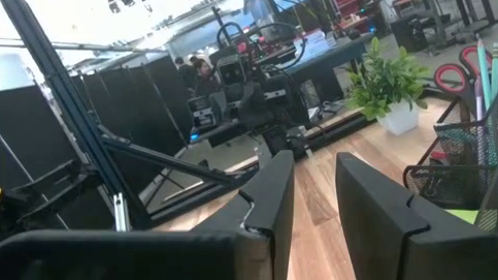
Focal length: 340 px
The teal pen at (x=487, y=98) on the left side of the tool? No
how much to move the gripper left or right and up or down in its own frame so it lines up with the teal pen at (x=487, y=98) 22.3 cm to the right; 7.3 cm down
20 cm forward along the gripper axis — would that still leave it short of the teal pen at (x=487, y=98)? Yes
